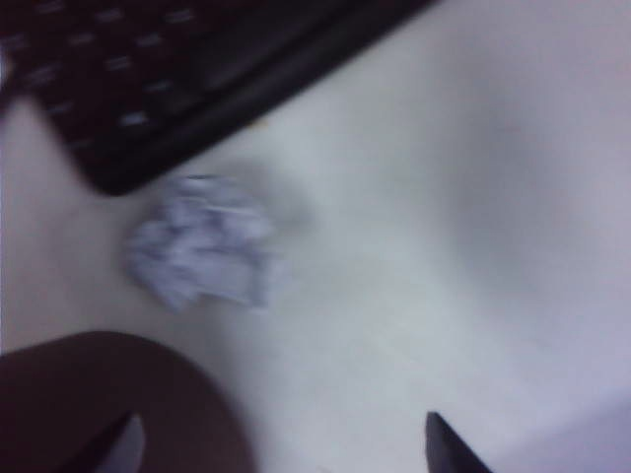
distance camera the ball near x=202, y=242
205 millimetres

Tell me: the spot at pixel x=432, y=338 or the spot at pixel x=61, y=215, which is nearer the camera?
the spot at pixel x=432, y=338

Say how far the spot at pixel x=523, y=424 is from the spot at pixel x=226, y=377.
140 millimetres

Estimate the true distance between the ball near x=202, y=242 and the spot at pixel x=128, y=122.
62 millimetres

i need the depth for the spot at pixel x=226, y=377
227 millimetres

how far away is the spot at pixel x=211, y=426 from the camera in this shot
211 millimetres

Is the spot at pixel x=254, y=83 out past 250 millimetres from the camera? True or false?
false

